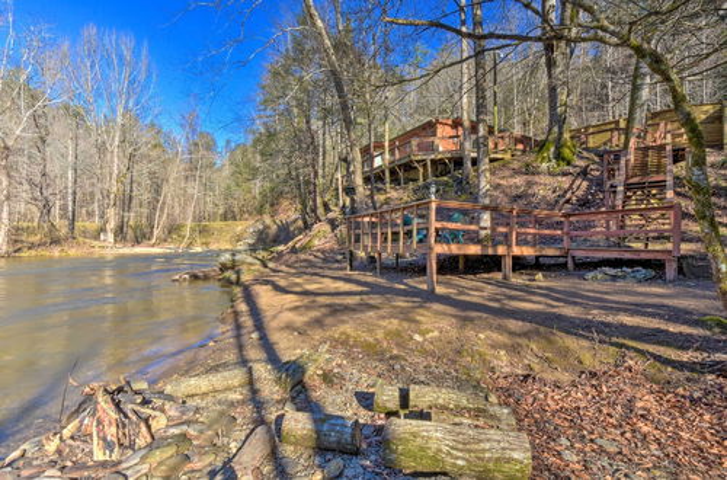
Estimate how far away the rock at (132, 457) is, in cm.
283.7
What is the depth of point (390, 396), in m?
3.28
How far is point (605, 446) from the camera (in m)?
2.77
